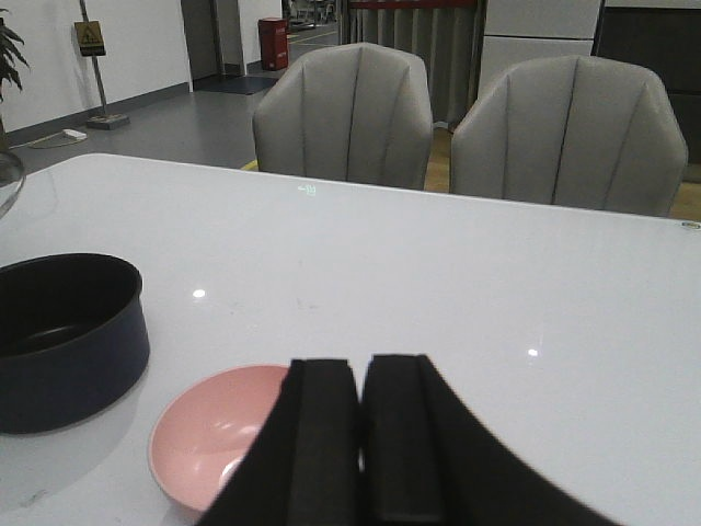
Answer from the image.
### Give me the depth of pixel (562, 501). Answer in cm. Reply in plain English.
It's about 7.1 cm away.

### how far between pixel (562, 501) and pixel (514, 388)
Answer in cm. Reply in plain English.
Approximately 45.5 cm.

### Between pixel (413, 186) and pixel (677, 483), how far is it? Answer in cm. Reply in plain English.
That's roughly 97.2 cm.

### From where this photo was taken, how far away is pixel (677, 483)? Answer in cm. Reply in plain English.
Looks like 40.5 cm.

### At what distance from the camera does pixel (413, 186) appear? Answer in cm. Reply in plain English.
Its depth is about 131.5 cm.

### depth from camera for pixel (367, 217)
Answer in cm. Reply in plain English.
It's 83.6 cm away.

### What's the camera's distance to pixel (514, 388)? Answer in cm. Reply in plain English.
It's about 49.8 cm away.

